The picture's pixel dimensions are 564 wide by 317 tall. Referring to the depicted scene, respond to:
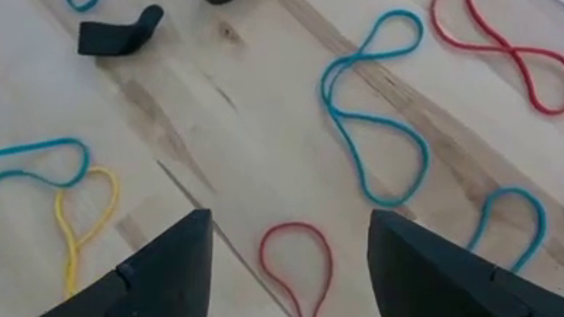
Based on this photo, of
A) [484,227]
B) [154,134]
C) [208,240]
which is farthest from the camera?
[154,134]

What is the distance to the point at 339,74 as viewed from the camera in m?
0.279

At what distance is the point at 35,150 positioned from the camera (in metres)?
0.288

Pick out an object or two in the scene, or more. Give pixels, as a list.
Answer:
- blue figure-eight band (340,114)
- long red band (470,3)

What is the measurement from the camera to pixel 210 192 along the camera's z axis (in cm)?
27.3

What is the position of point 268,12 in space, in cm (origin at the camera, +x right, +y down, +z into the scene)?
(-0.9, -9.0, 29.0)

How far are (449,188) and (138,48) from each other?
20.2 centimetres

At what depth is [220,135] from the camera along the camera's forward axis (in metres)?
0.278

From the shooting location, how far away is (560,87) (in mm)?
266

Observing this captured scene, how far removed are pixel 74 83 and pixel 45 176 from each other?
61mm

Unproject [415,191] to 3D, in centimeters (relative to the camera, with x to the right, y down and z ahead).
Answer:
(7.2, 1.8, 26.3)

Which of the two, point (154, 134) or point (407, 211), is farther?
point (154, 134)

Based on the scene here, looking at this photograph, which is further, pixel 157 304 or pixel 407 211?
pixel 407 211

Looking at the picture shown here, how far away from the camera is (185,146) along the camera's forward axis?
279 mm

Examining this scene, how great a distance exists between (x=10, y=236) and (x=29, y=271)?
0.025 metres

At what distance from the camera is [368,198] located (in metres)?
0.264

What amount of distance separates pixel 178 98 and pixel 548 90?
210 mm

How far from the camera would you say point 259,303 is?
0.259m
